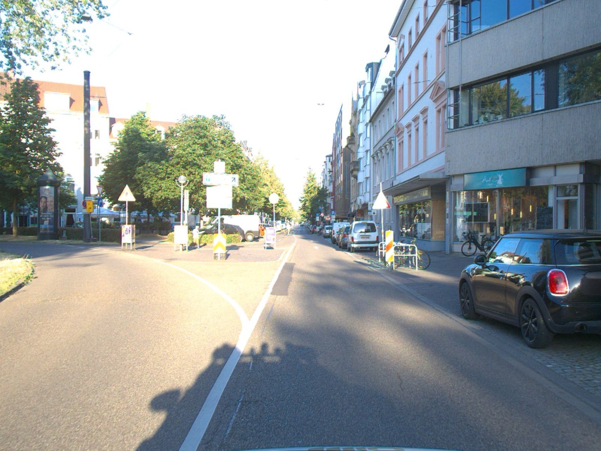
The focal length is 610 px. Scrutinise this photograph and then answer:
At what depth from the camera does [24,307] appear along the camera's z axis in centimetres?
1176

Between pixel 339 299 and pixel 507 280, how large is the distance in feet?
16.4

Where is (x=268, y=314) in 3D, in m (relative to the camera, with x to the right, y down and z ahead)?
(-0.56, 1.47, 10.55)

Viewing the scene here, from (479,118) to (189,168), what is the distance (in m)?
25.6

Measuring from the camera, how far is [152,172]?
4645 centimetres

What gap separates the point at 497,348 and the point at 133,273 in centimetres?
1381

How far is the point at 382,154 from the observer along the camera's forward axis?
179ft

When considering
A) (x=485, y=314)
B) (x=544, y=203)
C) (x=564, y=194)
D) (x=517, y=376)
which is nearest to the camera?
(x=517, y=376)

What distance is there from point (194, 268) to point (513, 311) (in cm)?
1437

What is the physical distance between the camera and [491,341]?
8.25 m

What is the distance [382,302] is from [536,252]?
15.3 feet

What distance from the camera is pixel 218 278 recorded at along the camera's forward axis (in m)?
17.6

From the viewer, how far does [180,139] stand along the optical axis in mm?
47804

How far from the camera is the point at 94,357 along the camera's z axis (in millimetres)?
7280

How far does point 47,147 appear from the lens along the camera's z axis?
49.6 metres

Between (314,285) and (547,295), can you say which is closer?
(547,295)

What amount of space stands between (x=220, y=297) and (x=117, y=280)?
5.35 m

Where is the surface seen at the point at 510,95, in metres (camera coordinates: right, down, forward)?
(9.09, -5.35, 25.85)

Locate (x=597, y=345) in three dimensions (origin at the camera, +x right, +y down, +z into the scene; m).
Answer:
(3.82, 1.48, 7.67)

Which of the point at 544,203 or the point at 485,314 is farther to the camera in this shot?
the point at 544,203

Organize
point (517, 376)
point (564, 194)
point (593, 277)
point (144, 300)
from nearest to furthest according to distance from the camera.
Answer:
point (517, 376) → point (593, 277) → point (144, 300) → point (564, 194)

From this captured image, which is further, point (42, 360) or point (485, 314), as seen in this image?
point (485, 314)

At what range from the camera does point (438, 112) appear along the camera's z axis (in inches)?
1281
